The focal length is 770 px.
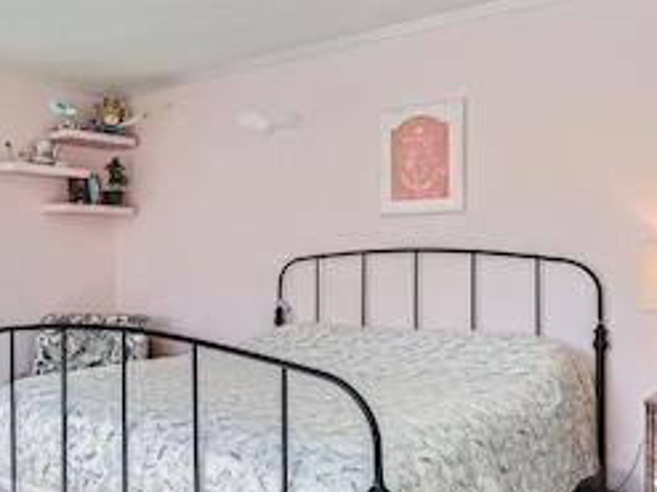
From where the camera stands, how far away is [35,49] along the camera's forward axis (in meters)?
3.96

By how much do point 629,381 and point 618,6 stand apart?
1.51 meters

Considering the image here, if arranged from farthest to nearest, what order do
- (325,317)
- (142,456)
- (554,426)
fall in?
(325,317), (554,426), (142,456)

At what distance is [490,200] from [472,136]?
0.31 metres

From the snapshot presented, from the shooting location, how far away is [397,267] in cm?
402

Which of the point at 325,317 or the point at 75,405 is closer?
the point at 75,405

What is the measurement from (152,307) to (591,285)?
252 cm

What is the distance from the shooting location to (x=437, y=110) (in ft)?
12.8

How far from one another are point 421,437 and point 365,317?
6.38 feet

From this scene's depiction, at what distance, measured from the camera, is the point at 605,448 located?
3556mm

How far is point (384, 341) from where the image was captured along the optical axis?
3.69 metres

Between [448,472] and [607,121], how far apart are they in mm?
2015

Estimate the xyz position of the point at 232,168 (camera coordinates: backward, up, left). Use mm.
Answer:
(-4545, 452, 580)

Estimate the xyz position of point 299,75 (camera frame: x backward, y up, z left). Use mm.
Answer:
(-4324, 924, 191)

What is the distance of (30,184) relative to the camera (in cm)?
446

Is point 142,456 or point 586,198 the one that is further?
point 586,198

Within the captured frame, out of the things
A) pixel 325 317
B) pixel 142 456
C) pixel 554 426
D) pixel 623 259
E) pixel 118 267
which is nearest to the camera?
pixel 142 456

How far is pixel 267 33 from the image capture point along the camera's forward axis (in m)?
3.95

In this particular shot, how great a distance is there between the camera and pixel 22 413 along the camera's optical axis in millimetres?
2457

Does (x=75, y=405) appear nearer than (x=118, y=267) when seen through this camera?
Yes

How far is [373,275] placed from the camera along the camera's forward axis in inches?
160

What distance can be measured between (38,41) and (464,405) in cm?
276

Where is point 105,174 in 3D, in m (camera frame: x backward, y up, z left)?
(-4.94, 0.48, 1.48)
